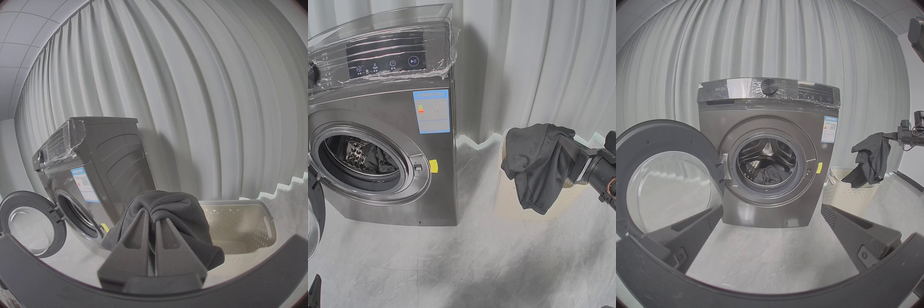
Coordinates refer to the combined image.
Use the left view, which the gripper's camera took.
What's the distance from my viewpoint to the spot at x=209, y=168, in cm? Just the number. 68.9
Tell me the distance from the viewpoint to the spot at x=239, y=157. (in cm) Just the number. 58.9
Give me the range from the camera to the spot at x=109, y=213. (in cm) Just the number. 26.7
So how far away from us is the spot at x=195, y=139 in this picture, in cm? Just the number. 68.8
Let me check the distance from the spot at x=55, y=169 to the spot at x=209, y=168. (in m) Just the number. 0.853
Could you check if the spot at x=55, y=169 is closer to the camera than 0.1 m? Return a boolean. False
